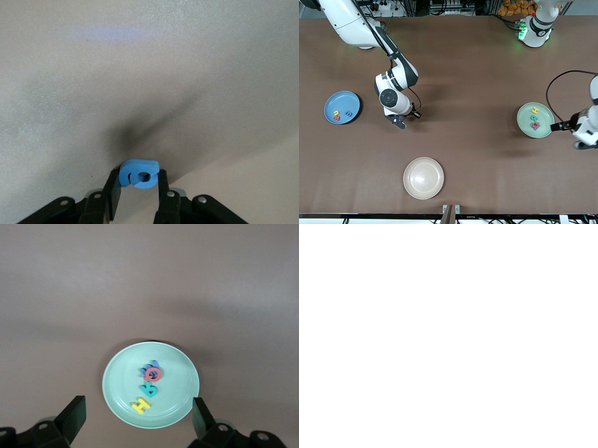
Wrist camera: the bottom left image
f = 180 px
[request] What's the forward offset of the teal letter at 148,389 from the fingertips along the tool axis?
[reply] 222 mm
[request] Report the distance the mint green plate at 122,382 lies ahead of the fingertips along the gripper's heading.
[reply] 226 mm
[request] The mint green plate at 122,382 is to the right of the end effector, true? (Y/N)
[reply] N
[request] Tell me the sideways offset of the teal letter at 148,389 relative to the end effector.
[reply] 5 mm to the right
